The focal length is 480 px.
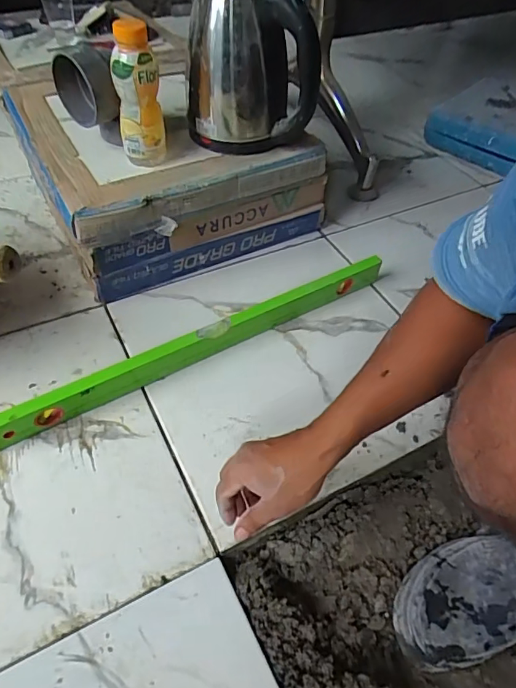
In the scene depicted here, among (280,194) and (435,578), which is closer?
(435,578)

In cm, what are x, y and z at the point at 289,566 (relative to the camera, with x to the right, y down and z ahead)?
(3.4, 24.4, 53.6)

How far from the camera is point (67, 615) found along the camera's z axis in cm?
46.7

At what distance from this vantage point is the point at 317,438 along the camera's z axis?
44.8 centimetres

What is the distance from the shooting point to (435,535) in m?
0.573

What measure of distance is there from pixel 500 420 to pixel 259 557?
38.0cm

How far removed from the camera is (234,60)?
2.033 feet

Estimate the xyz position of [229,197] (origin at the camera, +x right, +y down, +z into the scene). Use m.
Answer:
(-0.044, -0.220, 0.717)

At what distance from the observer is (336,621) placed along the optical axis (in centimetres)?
51.2

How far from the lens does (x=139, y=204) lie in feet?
2.091

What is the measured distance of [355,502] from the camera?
23.02 inches

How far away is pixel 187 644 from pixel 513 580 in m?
0.332

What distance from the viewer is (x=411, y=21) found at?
96.9 centimetres

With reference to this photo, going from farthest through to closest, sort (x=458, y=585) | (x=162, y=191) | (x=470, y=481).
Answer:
1. (x=162, y=191)
2. (x=458, y=585)
3. (x=470, y=481)

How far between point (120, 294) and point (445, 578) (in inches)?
22.21

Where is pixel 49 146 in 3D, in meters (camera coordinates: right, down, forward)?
(-0.318, -0.301, 0.719)

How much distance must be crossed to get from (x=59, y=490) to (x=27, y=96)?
27.68 inches

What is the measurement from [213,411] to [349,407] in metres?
0.221

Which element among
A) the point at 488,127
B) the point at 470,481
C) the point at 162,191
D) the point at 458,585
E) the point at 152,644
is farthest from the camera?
the point at 488,127

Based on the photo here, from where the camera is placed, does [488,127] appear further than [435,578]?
Yes

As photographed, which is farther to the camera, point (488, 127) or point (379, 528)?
point (488, 127)

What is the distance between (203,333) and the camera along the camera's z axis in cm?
63.9

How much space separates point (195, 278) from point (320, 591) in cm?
47.9
